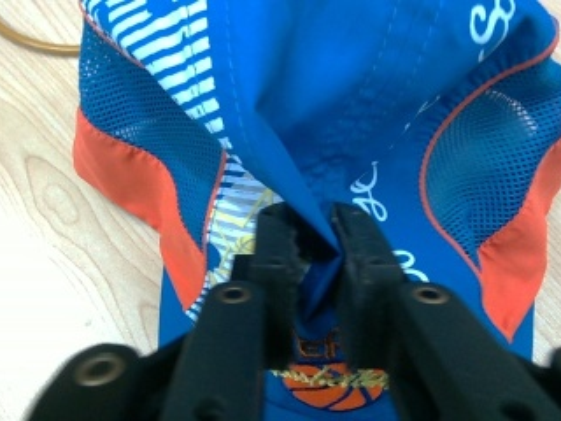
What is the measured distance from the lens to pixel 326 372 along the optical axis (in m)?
0.091

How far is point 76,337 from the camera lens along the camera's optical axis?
0.173 metres

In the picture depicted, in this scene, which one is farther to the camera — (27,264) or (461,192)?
(27,264)

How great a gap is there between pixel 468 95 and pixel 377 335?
0.352 feet

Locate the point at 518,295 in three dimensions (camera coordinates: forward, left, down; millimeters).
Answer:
(155, -97, 35)

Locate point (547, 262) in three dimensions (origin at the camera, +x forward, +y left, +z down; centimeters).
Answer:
(16.5, -11.6, 2.3)

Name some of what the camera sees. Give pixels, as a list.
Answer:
- blue cap (398,106)

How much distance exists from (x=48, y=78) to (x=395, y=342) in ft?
0.704

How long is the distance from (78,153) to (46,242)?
53 mm

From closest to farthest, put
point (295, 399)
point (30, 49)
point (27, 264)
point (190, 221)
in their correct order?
point (295, 399) → point (190, 221) → point (27, 264) → point (30, 49)

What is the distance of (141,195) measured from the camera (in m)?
0.165

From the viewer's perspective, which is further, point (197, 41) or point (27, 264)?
point (27, 264)

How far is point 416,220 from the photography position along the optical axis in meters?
0.136

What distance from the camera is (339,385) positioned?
3.69 inches

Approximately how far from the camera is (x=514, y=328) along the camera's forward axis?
6.07 inches

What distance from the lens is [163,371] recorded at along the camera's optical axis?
0.062m

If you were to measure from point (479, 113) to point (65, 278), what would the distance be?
0.630 feet

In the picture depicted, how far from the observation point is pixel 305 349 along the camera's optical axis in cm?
9.0
